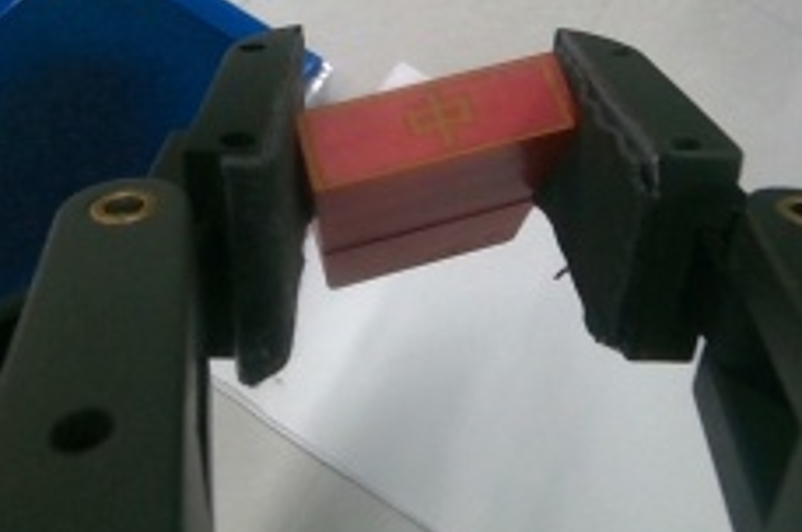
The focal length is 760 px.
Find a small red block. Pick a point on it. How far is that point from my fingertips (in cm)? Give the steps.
Where the fingertips would meet: pixel (408, 132), depth ≈ 10.8 cm
Small red block: pixel (432, 166), depth ≈ 9.7 cm
Ahead = object depth − fingertip depth = 9.7 − 10.8 = -1.1 cm
Right of the fingertips ≈ 0.3 cm
Down from the fingertips ≈ 0.5 cm
Total distance = √(ahead² + right² + down²) = √((-1.1)² + 0.3² + 0.5²) = 1.2 cm
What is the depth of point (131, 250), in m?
0.070
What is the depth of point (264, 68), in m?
0.097
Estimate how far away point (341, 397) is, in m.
0.178
